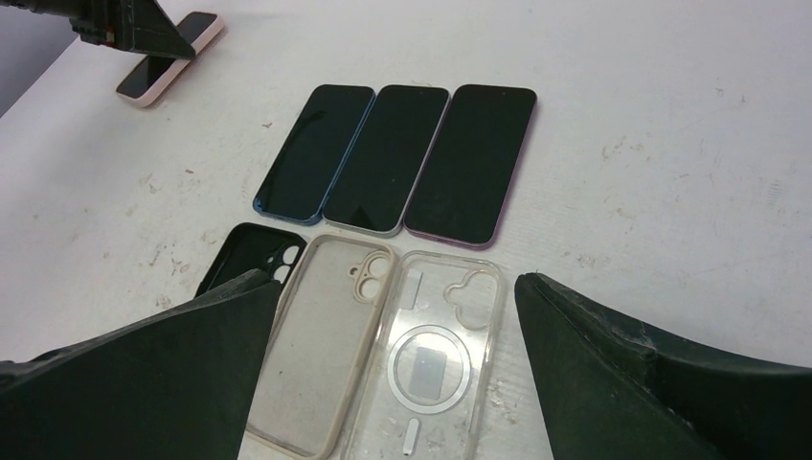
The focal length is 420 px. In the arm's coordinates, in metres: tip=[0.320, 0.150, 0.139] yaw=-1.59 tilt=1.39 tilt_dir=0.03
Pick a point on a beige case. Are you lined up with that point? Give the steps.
Beige case: pixel (325, 345)
Where the gripper would land if lowered straight down: (455, 359)
Gap right in the image: about -0.090 m
Gap up in the image: about 0.013 m
Image right, in the arm's axes = (cos(yaw), sin(yaw)) = (cos(-1.59), sin(-1.59)) = (-0.019, -1.000)
Image up, in the arm's axes = (-sin(yaw), cos(yaw)) = (1.000, -0.019)
Move = gap right * image right + gap up * image up = -0.090 * (-0.019, -1.000) + 0.013 * (1.000, -0.019) = (0.015, 0.090) m
Goal = tip + move = (0.320, 0.150) + (0.015, 0.090) = (0.335, 0.240) m
Distance to move = sqrt(0.015^2 + 0.090^2) = 0.091 m
Lined up (within 0.02 m)? 0.091 >= 0.02, so no
